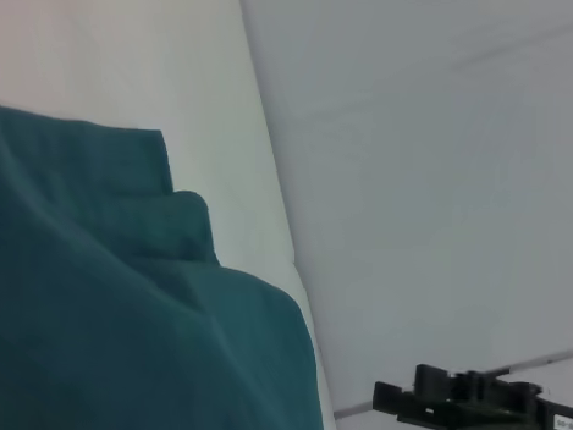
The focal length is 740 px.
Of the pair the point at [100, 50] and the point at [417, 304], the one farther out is the point at [417, 304].
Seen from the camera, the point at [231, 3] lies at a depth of 990 millimetres.
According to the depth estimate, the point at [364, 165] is 922 millimetres from the camera.
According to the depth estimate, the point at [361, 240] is 893 millimetres from the camera.
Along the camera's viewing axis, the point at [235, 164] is 741 millimetres out.
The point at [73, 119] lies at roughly 405 millimetres from the camera.
